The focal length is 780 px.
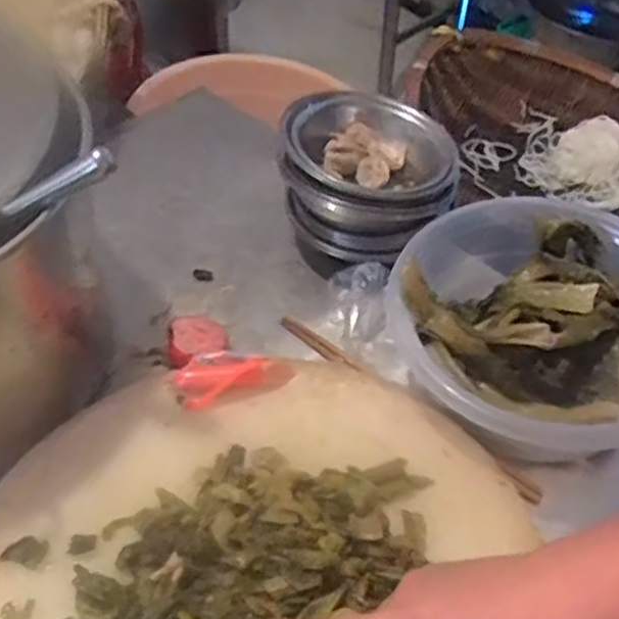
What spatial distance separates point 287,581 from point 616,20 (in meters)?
1.841

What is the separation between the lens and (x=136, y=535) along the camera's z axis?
0.552 metres

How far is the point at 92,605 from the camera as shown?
19.88 inches

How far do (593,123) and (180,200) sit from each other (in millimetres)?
573

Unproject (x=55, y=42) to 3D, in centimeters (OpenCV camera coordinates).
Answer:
(-31.0, -32.6, 98.5)

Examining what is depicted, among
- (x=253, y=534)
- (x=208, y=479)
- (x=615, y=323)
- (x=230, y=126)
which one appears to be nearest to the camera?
(x=253, y=534)

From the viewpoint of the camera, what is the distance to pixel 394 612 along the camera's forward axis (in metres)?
0.377

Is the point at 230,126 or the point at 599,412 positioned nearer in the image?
the point at 599,412

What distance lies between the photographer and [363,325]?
0.720 meters

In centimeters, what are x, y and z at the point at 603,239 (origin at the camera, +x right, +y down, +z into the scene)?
(26.3, -6.2, 69.7)

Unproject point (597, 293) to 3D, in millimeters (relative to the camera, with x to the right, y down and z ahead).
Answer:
(252, -14, 680)

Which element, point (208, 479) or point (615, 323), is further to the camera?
point (615, 323)

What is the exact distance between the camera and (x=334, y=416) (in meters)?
0.623

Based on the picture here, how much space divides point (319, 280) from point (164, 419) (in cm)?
22.6

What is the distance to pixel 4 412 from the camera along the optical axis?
60.9 centimetres

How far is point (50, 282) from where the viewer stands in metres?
0.604

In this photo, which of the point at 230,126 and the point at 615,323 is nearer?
the point at 615,323

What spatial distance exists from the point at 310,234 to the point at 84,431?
28.2 centimetres

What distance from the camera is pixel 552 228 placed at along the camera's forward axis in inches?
27.56

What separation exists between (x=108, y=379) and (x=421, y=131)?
388 mm

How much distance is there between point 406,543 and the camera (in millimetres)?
540

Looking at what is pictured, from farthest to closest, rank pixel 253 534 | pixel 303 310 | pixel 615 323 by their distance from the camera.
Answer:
1. pixel 303 310
2. pixel 615 323
3. pixel 253 534

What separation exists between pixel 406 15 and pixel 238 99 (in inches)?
52.64
